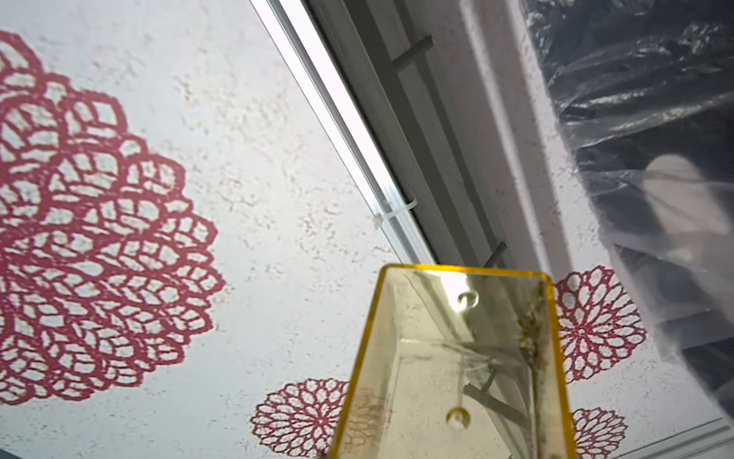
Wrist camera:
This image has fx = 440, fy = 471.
Estimate the camera's range to the spot at column 139, row 311. (Unit: centimetres)
=> The depth is 47.6 cm.
Find the distance between the spot at column 438, row 106 and the camera. (Unit: centimetres)
=> Depth: 25.2 cm.
Tell me how far it is between the spot at column 139, row 311 and the spot at column 701, row 197. (Unit: centimetres)
=> 48.2 cm or so.
